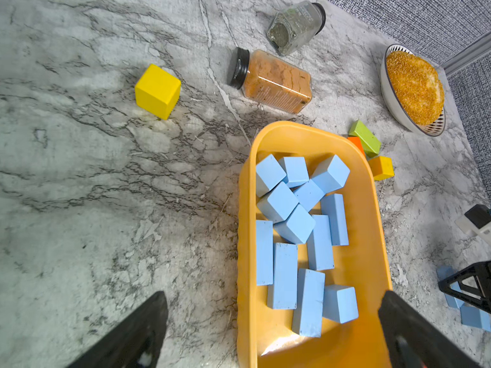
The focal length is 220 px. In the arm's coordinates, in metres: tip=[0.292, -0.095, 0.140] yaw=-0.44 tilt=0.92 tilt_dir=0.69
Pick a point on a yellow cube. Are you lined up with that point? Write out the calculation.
Yellow cube: at (157, 87)
Going straight down, the gripper lands at: (202, 279)
Error right in the picture: about -0.063 m
Error up in the picture: about 0.156 m
Picture right, in the arm's axes = (cos(yaw), sin(yaw)) = (cos(-0.44), sin(-0.44)) = (0.905, -0.426)
Picture up, in the arm's axes = (-sin(yaw), cos(yaw)) = (0.426, 0.905)
Move = error right * picture right + error up * picture up = -0.063 * (0.905, -0.426) + 0.156 * (0.426, 0.905) = (0.009, 0.168) m
Target = tip + move = (0.292, -0.095) + (0.009, 0.168) = (0.301, 0.073) m
Distance to move = sqrt(0.009^2 + 0.168^2) = 0.168 m
Lined up (within 0.02 m)? 0.168 >= 0.02, so no
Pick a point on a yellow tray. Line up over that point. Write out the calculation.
Yellow tray: at (350, 344)
Going straight down, the gripper lands at: (202, 279)
Error right in the picture: about 0.163 m
Error up in the picture: about -0.066 m
Picture right, in the arm's axes = (cos(yaw), sin(yaw)) = (cos(-0.44), sin(-0.44)) = (0.905, -0.426)
Picture up, in the arm's axes = (-sin(yaw), cos(yaw)) = (0.426, 0.905)
Move = error right * picture right + error up * picture up = 0.163 * (0.905, -0.426) + (-0.066) * (0.426, 0.905) = (0.119, -0.129) m
Target = tip + move = (0.292, -0.095) + (0.119, -0.129) = (0.411, -0.224) m
Distance to move = sqrt(0.119^2 + (-0.129)^2) = 0.176 m
Already lined up (within 0.02 m)? 0.176 >= 0.02, so no
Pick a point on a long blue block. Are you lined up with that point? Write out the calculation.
Long blue block: at (332, 202)
Going straight down, the gripper lands at: (202, 279)
Error right in the picture: about 0.146 m
Error up in the picture: about 0.080 m
Picture right, in the arm's axes = (cos(yaw), sin(yaw)) = (cos(-0.44), sin(-0.44)) = (0.905, -0.426)
Picture up, in the arm's axes = (-sin(yaw), cos(yaw)) = (0.426, 0.905)
Move = error right * picture right + error up * picture up = 0.146 * (0.905, -0.426) + 0.080 * (0.426, 0.905) = (0.166, 0.010) m
Target = tip + move = (0.292, -0.095) + (0.166, 0.010) = (0.458, -0.085) m
Distance to move = sqrt(0.166^2 + 0.010^2) = 0.166 m
Lined up (within 0.02 m)? 0.166 >= 0.02, so no
